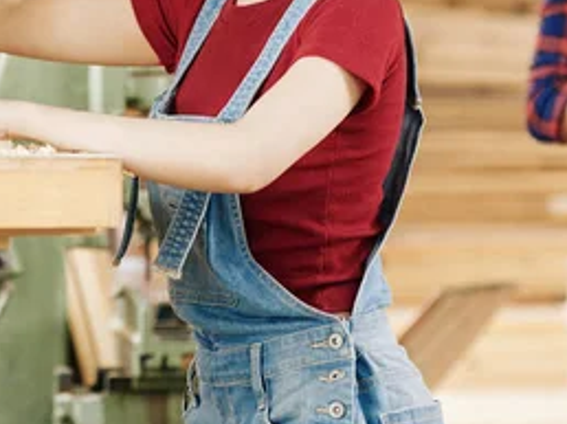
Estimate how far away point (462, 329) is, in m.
4.555
